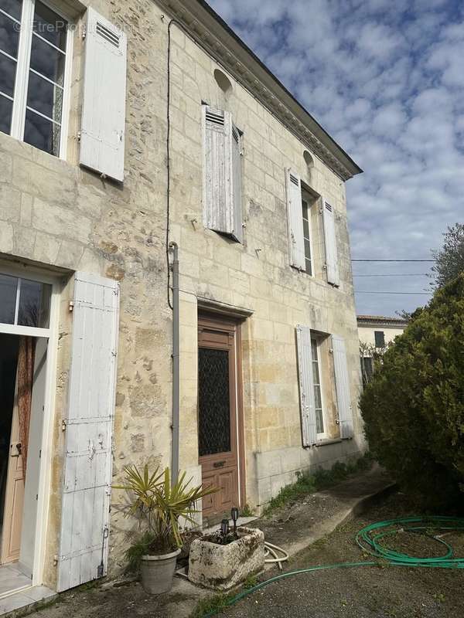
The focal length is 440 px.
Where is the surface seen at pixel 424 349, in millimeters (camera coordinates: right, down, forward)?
(1993, 421, 4598)

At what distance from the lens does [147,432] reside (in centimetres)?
398

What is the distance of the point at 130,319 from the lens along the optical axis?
403 cm

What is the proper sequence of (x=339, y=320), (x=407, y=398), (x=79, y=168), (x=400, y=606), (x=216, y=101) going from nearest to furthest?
1. (x=400, y=606)
2. (x=79, y=168)
3. (x=407, y=398)
4. (x=216, y=101)
5. (x=339, y=320)

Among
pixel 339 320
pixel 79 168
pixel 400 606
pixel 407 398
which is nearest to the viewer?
pixel 400 606

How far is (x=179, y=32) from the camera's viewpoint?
535cm

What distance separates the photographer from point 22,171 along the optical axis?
11.0 ft

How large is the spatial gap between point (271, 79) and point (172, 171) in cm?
308

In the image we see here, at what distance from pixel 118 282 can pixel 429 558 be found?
359 cm

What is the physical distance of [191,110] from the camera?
533cm

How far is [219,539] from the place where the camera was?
11.6 feet

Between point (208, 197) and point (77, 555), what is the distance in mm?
3880

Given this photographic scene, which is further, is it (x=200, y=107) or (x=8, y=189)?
(x=200, y=107)

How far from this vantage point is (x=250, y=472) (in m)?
5.32

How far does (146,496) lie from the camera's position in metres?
3.51

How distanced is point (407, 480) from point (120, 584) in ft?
10.8

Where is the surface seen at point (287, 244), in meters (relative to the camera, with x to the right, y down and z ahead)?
(0.85, -1.00, 6.84)

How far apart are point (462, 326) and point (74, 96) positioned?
420cm

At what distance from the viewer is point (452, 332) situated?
4344 millimetres

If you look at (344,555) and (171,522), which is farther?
(344,555)

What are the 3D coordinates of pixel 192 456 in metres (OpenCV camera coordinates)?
(-0.39, 1.47, 4.39)

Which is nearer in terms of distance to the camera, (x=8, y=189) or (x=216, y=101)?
(x=8, y=189)

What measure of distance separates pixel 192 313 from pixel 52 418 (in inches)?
71.5
